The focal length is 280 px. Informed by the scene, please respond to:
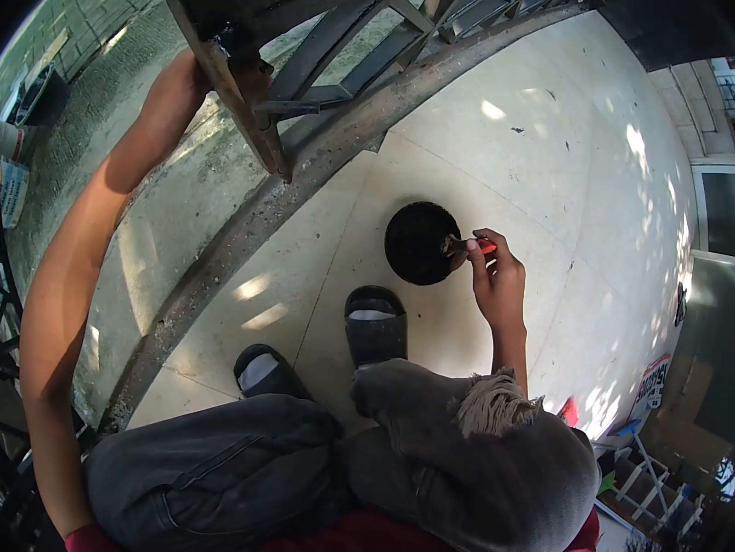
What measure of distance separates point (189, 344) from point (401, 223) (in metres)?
0.460

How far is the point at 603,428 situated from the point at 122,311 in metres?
1.889

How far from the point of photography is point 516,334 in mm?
337

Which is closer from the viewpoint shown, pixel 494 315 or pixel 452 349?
pixel 494 315

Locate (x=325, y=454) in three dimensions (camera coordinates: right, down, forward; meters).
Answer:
(-0.066, 0.273, 0.369)

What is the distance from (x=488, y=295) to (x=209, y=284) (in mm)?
517

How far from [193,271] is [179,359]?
18.2 cm

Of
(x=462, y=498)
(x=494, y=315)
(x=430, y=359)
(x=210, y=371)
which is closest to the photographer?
(x=462, y=498)

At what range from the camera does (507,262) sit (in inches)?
12.53

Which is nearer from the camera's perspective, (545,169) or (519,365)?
(519,365)

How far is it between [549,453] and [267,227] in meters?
0.559

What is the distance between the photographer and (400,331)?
0.499m

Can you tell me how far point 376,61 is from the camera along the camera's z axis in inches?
13.96

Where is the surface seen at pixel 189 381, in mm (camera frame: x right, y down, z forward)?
(-364, 212, 463)

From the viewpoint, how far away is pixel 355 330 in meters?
0.483

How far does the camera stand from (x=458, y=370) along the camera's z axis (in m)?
0.587

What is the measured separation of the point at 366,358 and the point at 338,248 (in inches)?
7.90

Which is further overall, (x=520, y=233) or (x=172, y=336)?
(x=520, y=233)

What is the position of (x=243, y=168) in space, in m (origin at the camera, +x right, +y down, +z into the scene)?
(-0.236, -0.205, 0.476)

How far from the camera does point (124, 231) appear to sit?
0.451 metres

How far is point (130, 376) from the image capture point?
497 millimetres

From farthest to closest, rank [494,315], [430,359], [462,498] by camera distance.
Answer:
[430,359] > [494,315] > [462,498]

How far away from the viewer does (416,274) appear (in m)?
0.487
